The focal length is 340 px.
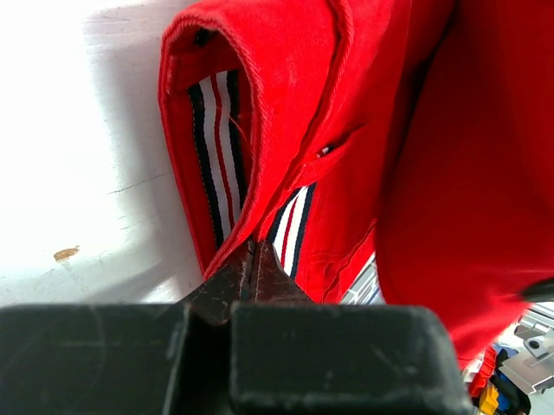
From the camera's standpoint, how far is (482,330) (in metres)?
0.17

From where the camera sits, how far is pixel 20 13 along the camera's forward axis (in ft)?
0.24

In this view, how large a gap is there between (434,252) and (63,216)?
6.49 inches

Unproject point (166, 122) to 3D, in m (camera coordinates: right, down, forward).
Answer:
(-0.033, -0.028, 0.107)

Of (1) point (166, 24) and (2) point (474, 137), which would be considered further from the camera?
(2) point (474, 137)

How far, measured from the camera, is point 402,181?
193mm

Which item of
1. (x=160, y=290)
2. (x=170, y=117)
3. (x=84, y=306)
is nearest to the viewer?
(x=84, y=306)

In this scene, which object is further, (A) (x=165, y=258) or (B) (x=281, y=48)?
(A) (x=165, y=258)

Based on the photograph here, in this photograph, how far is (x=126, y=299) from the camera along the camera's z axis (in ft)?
0.41

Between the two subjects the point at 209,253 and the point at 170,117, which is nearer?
the point at 170,117

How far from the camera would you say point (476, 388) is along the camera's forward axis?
238.7cm

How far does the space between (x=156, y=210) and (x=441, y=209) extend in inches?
5.32

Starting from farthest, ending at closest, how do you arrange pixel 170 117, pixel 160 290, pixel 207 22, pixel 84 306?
pixel 160 290 > pixel 170 117 > pixel 207 22 > pixel 84 306

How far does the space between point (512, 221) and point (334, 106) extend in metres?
0.09

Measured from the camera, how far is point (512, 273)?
5.75 inches

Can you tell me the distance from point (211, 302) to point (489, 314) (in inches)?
5.84

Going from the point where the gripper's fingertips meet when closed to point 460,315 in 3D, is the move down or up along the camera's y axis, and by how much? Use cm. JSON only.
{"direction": "down", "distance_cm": 3.7}

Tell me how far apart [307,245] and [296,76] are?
0.364ft

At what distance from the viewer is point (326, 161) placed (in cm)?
15.0

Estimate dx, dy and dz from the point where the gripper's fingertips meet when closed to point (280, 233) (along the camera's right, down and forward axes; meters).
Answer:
(0.010, -0.006, 0.009)

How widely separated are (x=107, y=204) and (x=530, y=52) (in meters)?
0.16

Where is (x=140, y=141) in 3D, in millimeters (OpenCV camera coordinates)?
(-41, -22, 106)

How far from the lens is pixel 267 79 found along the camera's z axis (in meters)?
0.09

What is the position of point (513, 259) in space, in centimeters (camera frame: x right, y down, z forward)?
(10.4, 2.1, 14.4)

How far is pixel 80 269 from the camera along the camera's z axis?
0.10 metres

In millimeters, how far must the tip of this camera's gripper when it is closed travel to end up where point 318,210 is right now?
46

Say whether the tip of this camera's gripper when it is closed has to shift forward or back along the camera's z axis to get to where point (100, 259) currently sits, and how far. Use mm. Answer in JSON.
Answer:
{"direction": "back", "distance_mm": 39}
